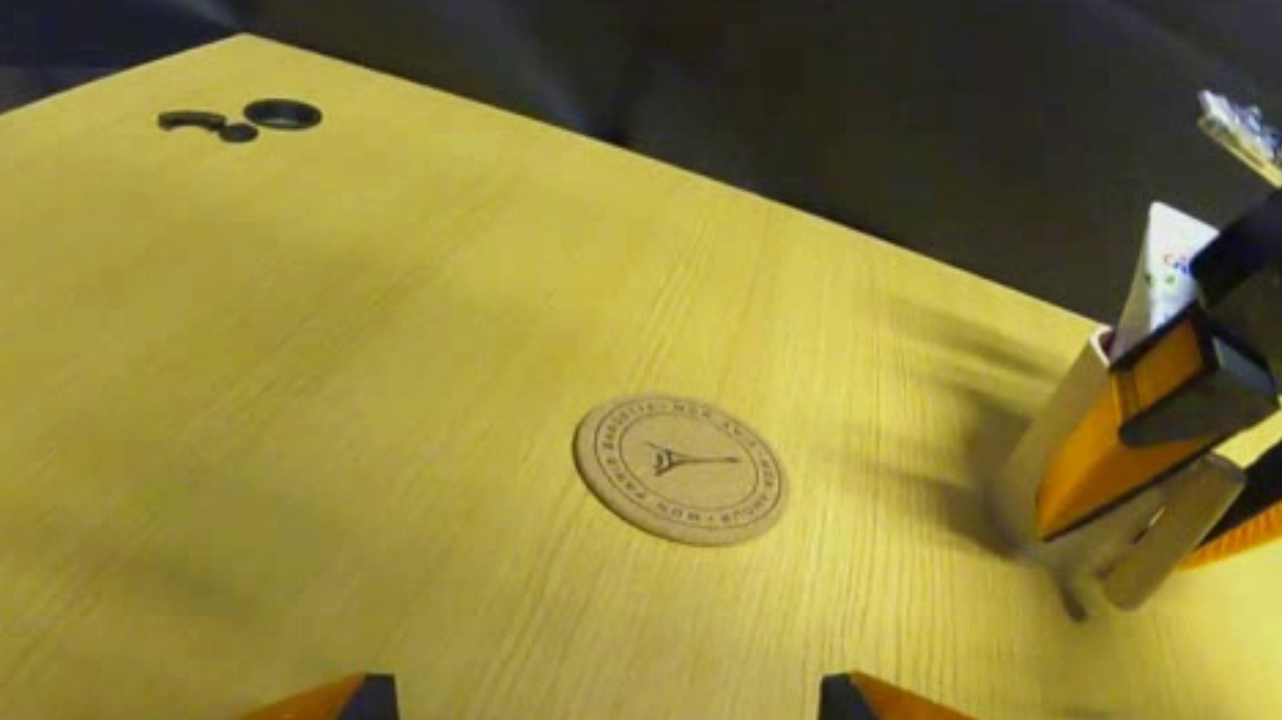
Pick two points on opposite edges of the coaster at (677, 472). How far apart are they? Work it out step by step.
Real span ≈ 8.8 cm
Edges: (581, 419), (777, 517)
Span in the image = √((777 − 581)² + (517 − 419)²) = 219 px
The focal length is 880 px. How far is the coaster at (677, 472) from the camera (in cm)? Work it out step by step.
Distance = focal length × real span / span in the image = 880 × 8.8 / 219 = 35.4 cm
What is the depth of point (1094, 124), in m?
0.507
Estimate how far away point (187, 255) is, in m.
0.369
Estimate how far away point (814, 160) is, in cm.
58.6
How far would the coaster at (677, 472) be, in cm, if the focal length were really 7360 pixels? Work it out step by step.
Distance = focal length × real span / span in the image = 7360 × 8.8 / 219 = 295.7 cm
